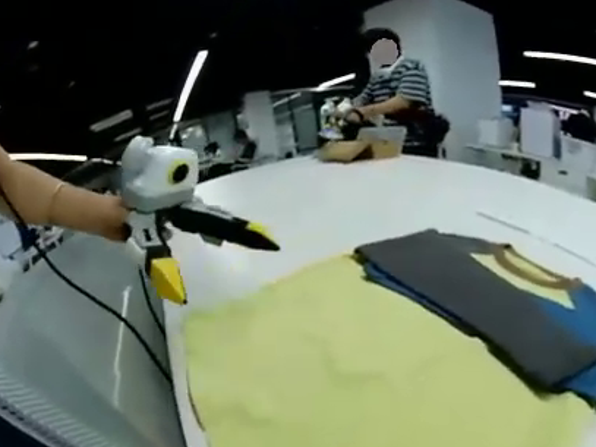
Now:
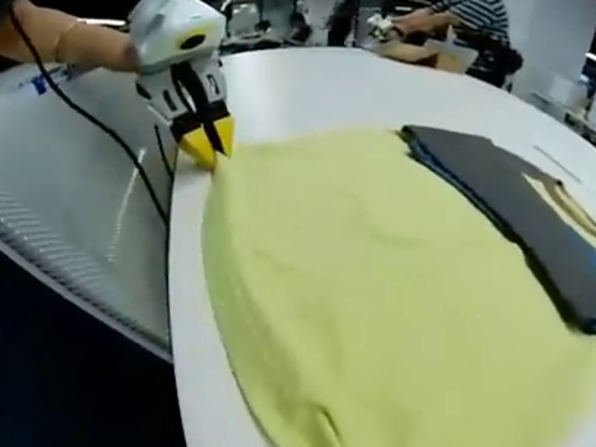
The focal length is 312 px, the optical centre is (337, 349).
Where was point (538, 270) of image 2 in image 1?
[499, 354]
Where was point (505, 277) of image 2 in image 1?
[470, 374]
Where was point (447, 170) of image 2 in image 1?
[401, 283]
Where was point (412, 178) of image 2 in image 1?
[371, 300]
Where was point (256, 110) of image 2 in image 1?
[224, 257]
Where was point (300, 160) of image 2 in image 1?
[273, 310]
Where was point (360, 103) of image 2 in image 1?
[314, 228]
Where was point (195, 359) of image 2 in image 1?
out of view
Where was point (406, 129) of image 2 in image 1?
[358, 251]
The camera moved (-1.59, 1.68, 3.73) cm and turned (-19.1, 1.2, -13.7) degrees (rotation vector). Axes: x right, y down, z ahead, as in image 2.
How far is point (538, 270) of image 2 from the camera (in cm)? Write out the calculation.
In image 1: (499, 354)
Lens distortion: too large to triangulate
Depth ≈ 19.5 cm
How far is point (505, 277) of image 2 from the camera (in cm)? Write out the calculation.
In image 1: (470, 374)
Lens distortion: too large to triangulate
Depth ≈ 18.5 cm
